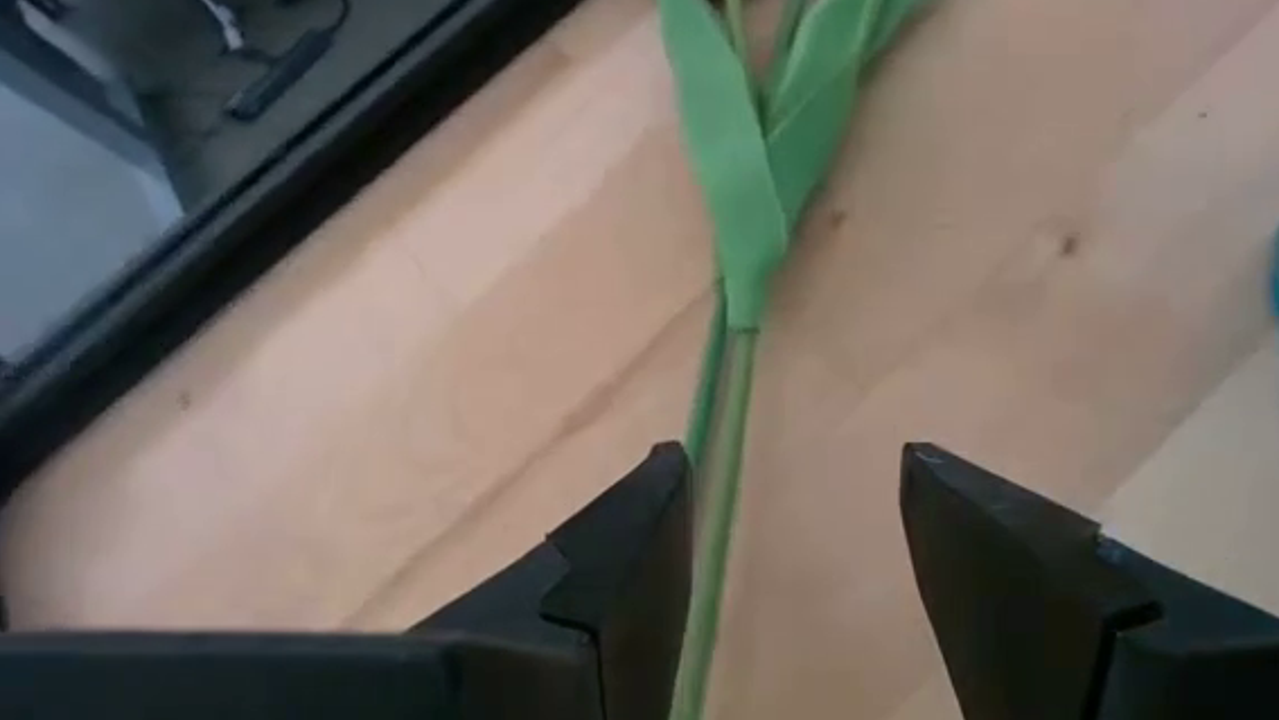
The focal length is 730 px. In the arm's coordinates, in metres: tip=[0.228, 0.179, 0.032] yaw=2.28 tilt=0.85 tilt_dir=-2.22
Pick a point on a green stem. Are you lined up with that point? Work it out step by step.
Green stem: pixel (716, 508)
Going straight down, the gripper lands at: (826, 547)
Offset right in the image ≈ -0.023 m
Offset up in the image ≈ 0.009 m
Image right, in the arm's axes = (cos(yaw), sin(yaw)) = (cos(2.28), sin(2.28)) = (-0.651, 0.759)
Image up, in the arm's axes = (-sin(yaw), cos(yaw)) = (-0.759, -0.651)
Move = offset right × image right + offset up × image up = -0.023 × (-0.651, 0.759) + 0.009 × (-0.759, -0.651) = (0.008, -0.023) m
Goal = tip + move = (0.228, 0.179) + (0.008, -0.023) = (0.236, 0.156) m
Distance to move = √(0.008² + (-0.023)²) = 0.024 m
Lined up (within 0.02 m)? 0.024 ≥ 0.02, so no
